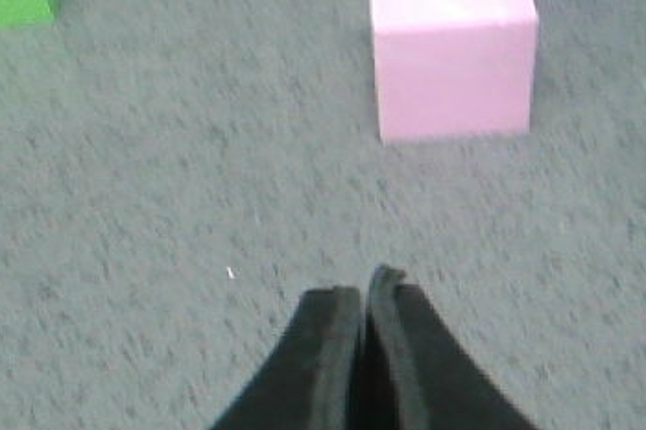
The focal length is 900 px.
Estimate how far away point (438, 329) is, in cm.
10.8
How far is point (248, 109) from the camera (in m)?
0.40
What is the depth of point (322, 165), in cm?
37.4
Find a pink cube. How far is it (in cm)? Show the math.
Pixel: (453, 0)
Edge pixels: (372, 40), (536, 28)
Span in pixels = sqrt((536 - 372)^2 + (40 - 28)^2) = 164 px
True span ≈ 6.2 cm
Distance = focal length * true span / span in pixels = 900 * 6.2 / 164 = 34.0 cm
